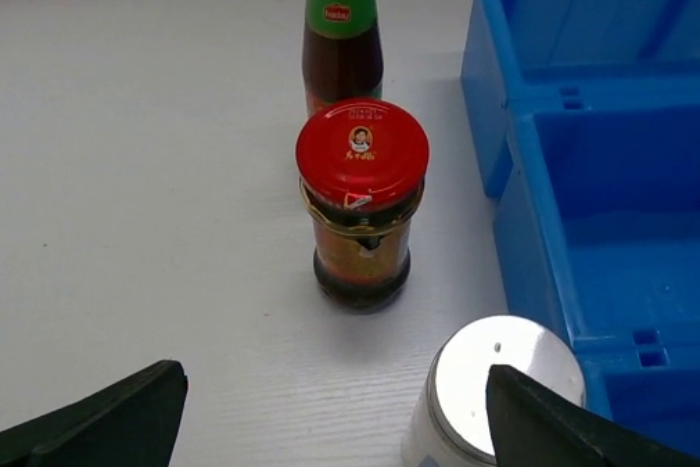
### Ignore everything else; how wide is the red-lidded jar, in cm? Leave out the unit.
5.8

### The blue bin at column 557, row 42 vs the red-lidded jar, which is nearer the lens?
red-lidded jar

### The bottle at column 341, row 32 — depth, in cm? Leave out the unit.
30.4

